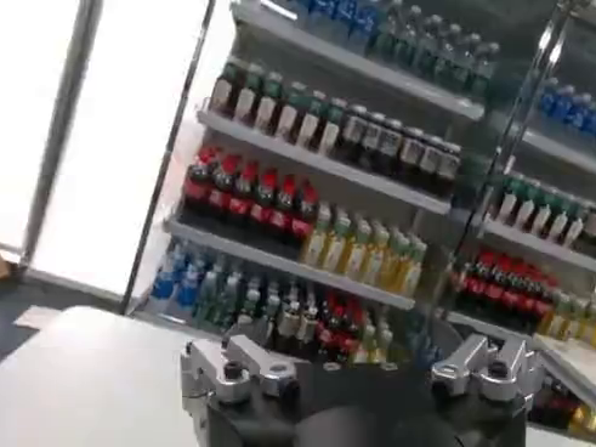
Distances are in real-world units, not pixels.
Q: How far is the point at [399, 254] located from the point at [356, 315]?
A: My estimate is 26.4 cm.
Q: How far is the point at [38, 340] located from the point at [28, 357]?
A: My estimate is 3.4 cm.
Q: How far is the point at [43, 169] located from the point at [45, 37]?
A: My estimate is 56.0 cm.
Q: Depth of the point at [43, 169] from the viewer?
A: 183.6 cm from the camera.
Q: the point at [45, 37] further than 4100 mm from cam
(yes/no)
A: No.
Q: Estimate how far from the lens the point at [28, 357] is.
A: Looks like 44.5 cm.
